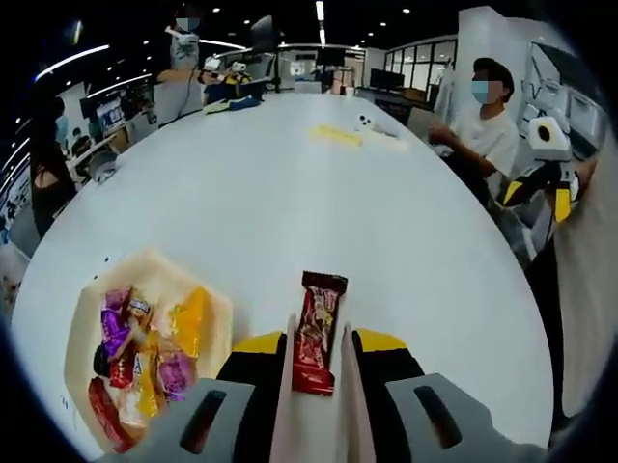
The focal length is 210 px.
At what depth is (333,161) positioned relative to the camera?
35.2 cm

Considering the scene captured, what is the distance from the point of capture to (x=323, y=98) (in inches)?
41.25

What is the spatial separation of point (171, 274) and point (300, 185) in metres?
0.21

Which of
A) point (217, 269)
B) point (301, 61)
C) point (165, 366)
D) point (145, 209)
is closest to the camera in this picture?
point (165, 366)

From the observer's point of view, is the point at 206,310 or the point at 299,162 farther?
the point at 299,162

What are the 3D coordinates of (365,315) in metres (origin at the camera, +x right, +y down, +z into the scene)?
(0.042, 0.064, 0.156)

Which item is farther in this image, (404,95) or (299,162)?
(404,95)

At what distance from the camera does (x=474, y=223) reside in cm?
25.2

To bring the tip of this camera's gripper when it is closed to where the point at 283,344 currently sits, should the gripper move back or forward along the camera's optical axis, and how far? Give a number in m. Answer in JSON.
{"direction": "back", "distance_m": 0.029}

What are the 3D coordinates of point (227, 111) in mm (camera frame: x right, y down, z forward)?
(-420, -606, 785)

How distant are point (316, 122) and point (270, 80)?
1395 millimetres

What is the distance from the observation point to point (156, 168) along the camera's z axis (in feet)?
1.17

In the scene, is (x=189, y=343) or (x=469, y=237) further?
(x=469, y=237)

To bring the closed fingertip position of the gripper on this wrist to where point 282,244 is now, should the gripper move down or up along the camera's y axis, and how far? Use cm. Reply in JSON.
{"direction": "up", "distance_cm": 4.3}

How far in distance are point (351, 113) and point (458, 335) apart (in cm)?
83.1

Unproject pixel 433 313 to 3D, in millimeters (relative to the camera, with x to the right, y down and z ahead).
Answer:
(108, 69, 155)

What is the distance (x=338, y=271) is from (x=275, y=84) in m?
1.92

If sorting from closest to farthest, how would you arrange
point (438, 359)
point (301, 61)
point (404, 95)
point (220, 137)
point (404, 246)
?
point (438, 359)
point (404, 246)
point (220, 137)
point (404, 95)
point (301, 61)

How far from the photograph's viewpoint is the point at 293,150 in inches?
15.10

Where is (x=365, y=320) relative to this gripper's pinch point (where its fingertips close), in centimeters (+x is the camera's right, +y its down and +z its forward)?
(4.4, 1.7, 2.9)

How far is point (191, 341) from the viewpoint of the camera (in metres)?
0.10

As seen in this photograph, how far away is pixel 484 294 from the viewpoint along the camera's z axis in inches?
6.47

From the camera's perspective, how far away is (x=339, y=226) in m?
0.23

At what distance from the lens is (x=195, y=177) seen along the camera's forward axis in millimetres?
310

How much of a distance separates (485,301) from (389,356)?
179 mm

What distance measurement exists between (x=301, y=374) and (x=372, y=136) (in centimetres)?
54.5

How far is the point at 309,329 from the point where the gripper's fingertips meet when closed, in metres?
0.02
